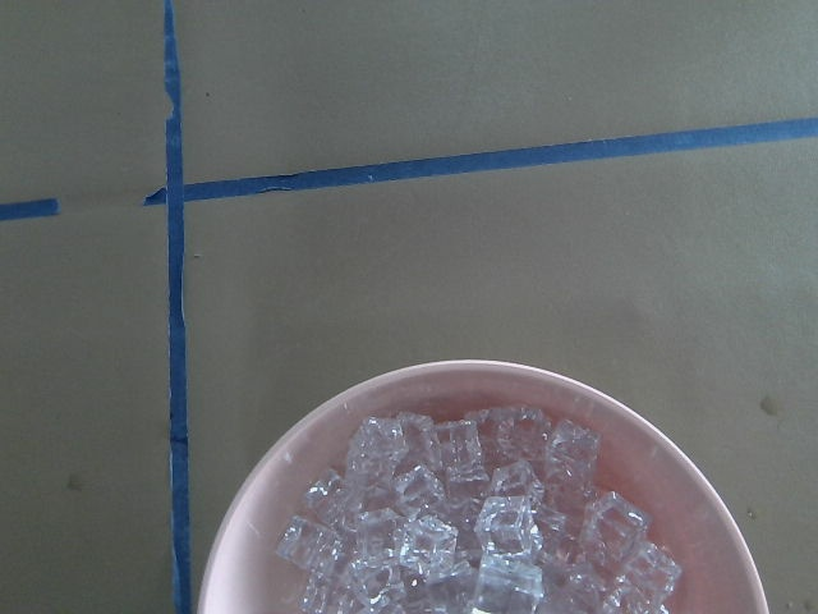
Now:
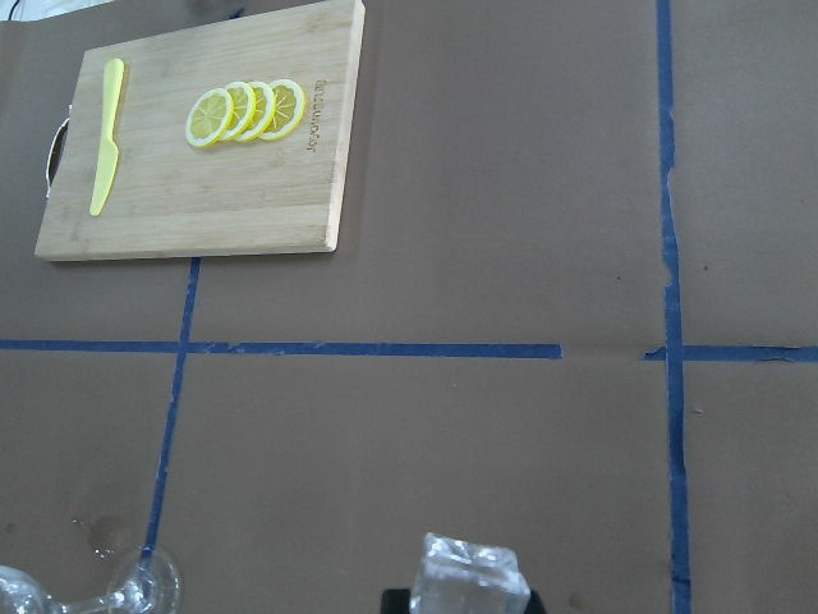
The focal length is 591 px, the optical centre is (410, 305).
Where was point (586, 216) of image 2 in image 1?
[83, 43]
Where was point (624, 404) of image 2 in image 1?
[123, 258]
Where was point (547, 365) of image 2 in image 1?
[42, 224]
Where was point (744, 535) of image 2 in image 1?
[240, 381]
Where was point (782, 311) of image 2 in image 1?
[281, 136]
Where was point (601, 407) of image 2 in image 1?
[100, 264]
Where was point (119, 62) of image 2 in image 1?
out of view
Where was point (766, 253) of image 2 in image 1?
[266, 73]
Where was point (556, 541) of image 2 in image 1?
[54, 422]
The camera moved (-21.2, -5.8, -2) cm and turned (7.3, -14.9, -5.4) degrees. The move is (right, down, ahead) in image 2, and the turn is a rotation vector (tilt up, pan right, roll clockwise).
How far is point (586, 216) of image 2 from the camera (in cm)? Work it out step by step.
Same point in image 1: (83, 43)
Lens distortion: small
Without the rotation = (83, 43) rotated by (-7.3, 14.9, 5.4) degrees = (290, 130)
Parallax in x = 290 - 586 = -296 px
Pixels from centre = 290 - 410 = -120 px
Depth = (focal length × move right - pixels from centre × move ahead) / parallax = (591 × (-21.2) - (-120) × (-2)) / (-296) = (-12529.2 - 240) / (-296) = -12769.2 / (-296) = 43.1 cm
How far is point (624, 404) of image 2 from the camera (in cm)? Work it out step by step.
Same point in image 1: (123, 258)
Lens distortion: small
Without the rotation = (123, 258) rotated by (-7.3, 14.9, 5.4) degrees = (297, 317)
Parallax in x = 297 - 624 = -327 px
Pixels from centre = 297 - 410 = -113 px
Depth = (focal length × move right - pixels from centre × move ahead) / parallax = (591 × (-21.2) - (-113) × (-2)) / (-327) = (-12529.2 - 226) / (-327) = -12755.2 / (-327) = 39.0 cm
